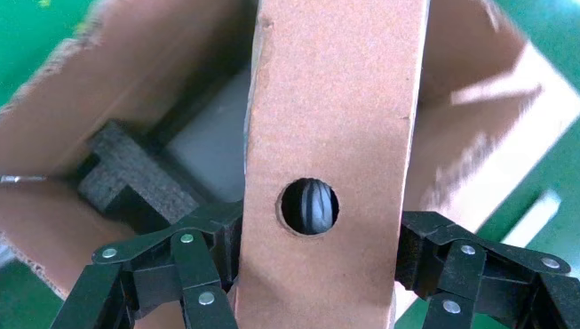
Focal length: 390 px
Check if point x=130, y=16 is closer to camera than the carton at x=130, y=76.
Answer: yep
